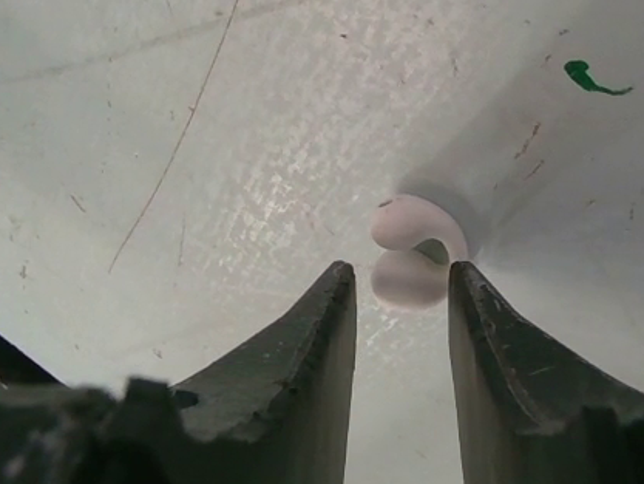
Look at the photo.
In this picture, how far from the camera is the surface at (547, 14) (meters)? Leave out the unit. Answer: 0.113
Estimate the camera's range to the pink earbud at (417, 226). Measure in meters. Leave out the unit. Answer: 0.151
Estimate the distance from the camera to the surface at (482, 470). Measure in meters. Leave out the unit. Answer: 0.086
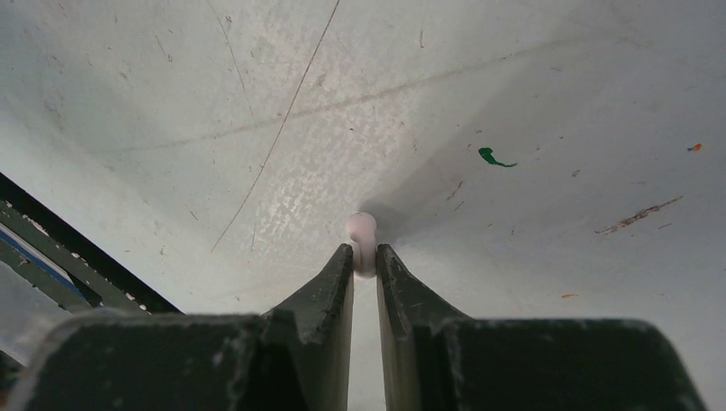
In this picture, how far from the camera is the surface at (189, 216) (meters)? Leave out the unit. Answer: 0.205
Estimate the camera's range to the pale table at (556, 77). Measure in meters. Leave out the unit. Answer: 0.101
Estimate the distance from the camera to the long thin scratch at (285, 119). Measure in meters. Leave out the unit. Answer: 0.144
